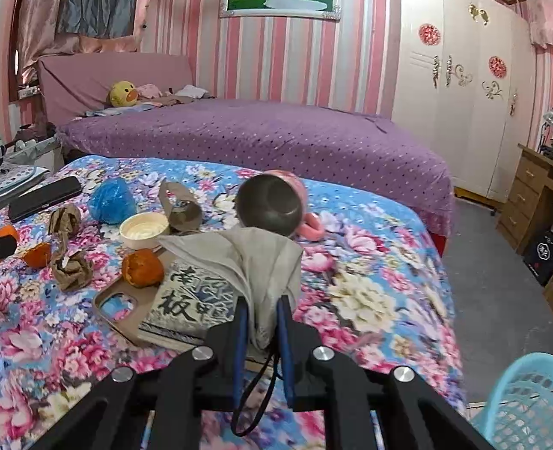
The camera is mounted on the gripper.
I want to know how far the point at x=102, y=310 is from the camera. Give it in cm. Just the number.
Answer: 18.2
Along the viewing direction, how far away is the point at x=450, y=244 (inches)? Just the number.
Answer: 52.0
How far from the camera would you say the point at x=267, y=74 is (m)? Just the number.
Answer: 2.543
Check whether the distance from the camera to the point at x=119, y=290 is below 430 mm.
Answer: Yes.
